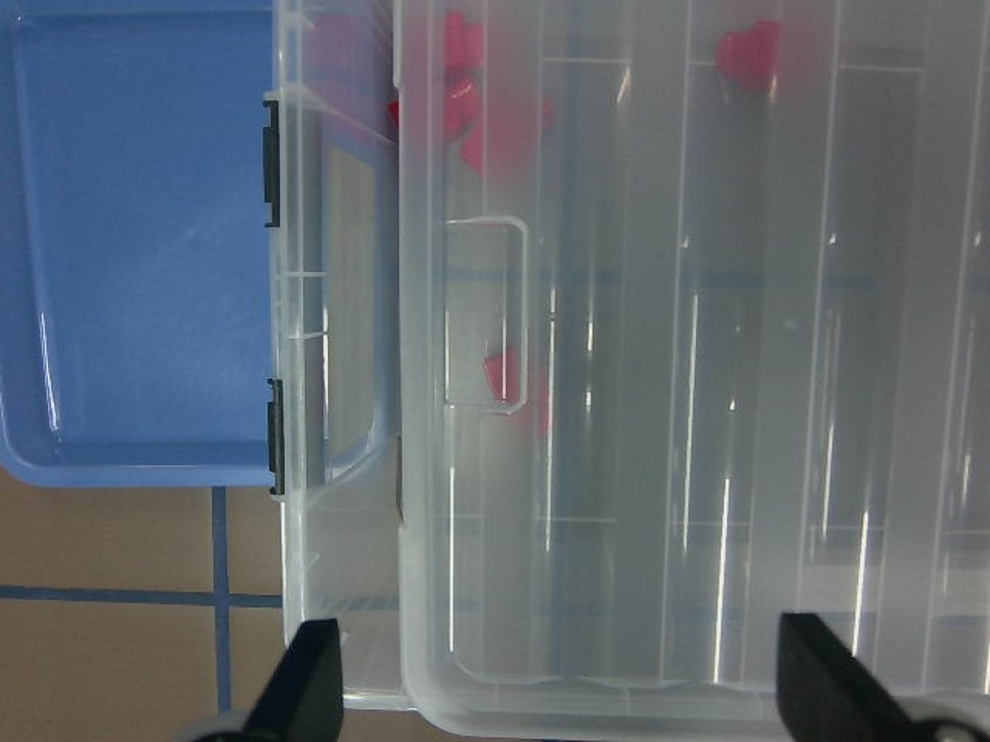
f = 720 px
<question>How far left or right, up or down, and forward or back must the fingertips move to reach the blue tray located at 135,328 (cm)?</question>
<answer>The fingertips will meet the blue tray located at 135,328 after a gripper-frame move of 25.9 centimeters to the left, 5.1 centimeters up and 32.7 centimeters forward.</answer>
